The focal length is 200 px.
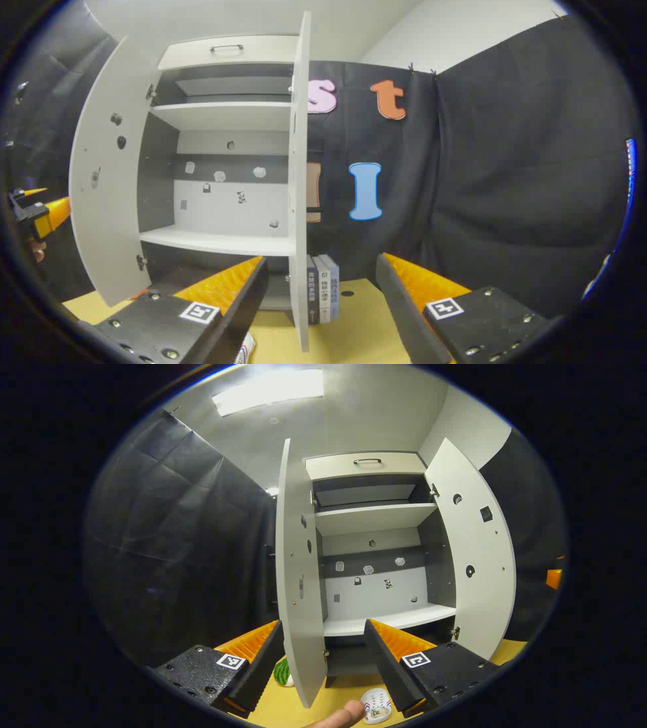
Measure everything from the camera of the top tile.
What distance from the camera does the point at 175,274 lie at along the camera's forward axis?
0.522m

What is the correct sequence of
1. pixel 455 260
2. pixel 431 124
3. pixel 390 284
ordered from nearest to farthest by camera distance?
pixel 390 284 < pixel 455 260 < pixel 431 124

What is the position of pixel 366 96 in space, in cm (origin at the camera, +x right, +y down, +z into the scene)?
(22.2, -50.0, 92.7)

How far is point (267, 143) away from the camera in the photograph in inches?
28.63

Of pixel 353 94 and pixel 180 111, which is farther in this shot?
pixel 353 94

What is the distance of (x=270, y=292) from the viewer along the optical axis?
0.535 meters

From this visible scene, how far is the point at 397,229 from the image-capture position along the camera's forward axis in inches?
36.42

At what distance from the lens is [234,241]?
0.568 metres

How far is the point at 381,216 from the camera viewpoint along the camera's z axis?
0.937 metres

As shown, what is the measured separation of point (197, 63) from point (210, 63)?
0.060 meters

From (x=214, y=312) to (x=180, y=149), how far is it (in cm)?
83.1

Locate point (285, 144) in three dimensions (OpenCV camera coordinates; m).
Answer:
(-0.146, -0.163, 0.740)

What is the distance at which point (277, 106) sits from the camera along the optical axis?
46.8cm

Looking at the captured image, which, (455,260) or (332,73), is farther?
(332,73)

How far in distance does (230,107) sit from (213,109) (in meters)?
0.059

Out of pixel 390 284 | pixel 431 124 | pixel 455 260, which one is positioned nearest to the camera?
pixel 390 284

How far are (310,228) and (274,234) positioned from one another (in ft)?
0.765

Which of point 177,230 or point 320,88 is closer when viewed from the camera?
point 177,230

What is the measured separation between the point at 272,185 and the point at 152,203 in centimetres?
48.3

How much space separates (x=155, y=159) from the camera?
489 millimetres

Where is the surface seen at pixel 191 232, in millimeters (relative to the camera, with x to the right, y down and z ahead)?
(-496, 218, 605)

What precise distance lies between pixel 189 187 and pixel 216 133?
0.886ft

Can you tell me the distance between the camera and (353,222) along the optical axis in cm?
93.2
